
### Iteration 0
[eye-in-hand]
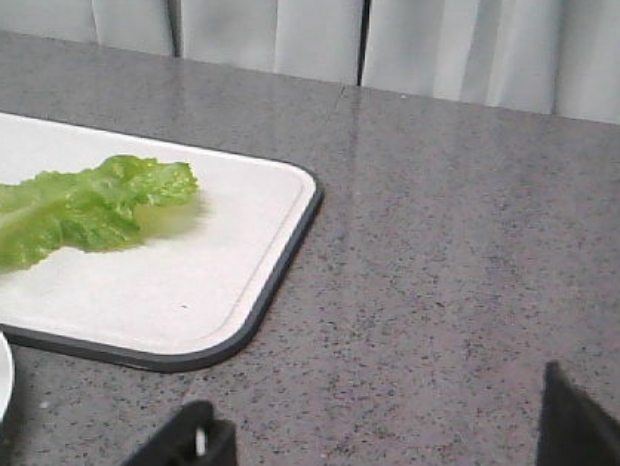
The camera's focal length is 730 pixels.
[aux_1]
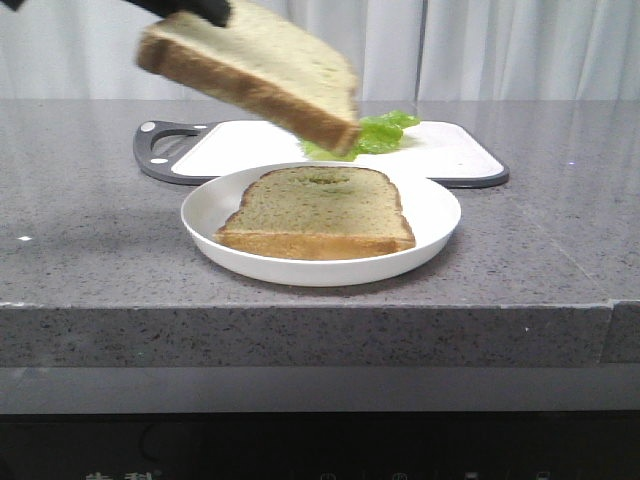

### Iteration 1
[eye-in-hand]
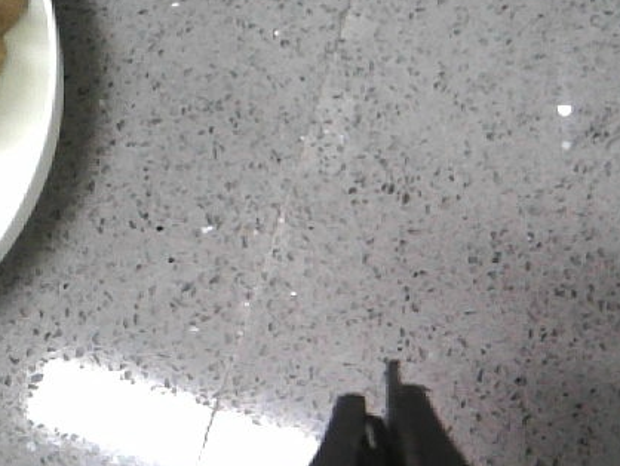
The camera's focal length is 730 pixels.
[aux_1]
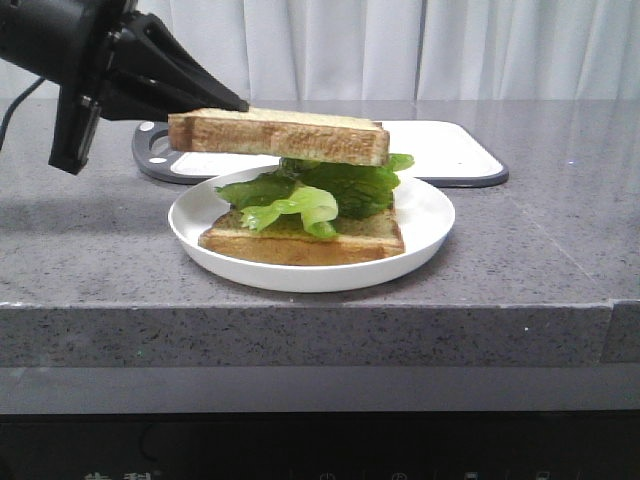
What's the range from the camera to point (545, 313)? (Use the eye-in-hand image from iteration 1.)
202 millimetres
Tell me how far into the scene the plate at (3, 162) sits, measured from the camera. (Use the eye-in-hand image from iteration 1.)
231 millimetres
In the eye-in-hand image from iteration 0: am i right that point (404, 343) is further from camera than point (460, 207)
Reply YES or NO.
NO
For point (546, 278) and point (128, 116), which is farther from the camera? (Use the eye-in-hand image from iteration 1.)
Point (128, 116)
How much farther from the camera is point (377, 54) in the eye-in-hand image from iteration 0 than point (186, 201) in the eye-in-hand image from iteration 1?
516 millimetres
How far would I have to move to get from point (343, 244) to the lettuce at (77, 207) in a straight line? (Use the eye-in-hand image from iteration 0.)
173 millimetres
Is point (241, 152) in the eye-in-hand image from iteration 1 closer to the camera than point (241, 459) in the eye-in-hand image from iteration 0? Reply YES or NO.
YES
